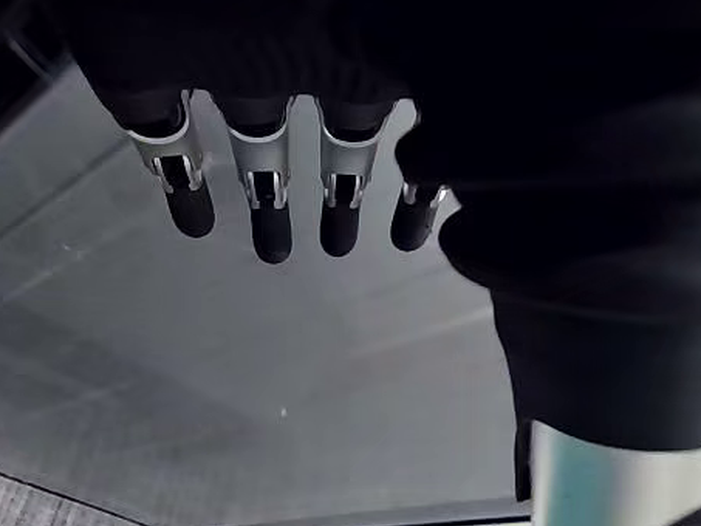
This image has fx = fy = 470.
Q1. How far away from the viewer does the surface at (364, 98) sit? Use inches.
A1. roughly 2.9 inches

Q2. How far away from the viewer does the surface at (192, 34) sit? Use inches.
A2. roughly 2.7 inches

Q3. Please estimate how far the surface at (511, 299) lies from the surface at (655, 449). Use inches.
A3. roughly 1.3 inches

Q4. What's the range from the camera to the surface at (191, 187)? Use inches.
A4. roughly 5.9 inches

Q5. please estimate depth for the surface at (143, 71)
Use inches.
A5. roughly 3.0 inches

